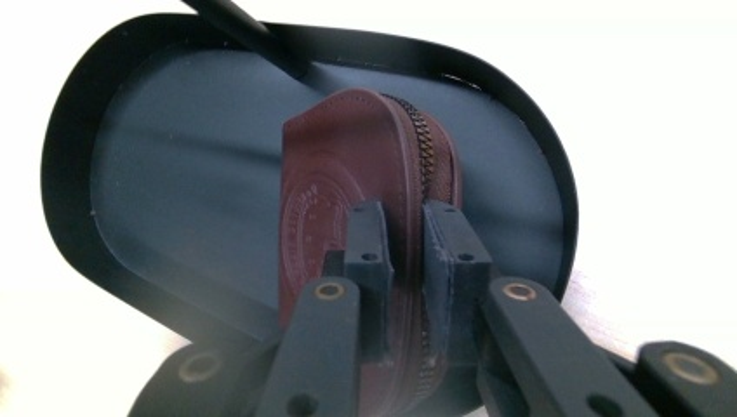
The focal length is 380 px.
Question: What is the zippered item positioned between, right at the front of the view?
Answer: The two gripper jaws

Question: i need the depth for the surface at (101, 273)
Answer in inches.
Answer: Around 8.6 inches.

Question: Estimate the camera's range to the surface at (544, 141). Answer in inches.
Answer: Around 5.8 inches.

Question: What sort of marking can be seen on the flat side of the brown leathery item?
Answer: An embossed circular design

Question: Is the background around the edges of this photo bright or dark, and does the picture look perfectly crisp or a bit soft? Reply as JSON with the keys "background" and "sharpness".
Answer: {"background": "bright", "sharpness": "a bit soft"}

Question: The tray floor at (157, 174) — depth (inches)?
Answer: Around 9.1 inches.

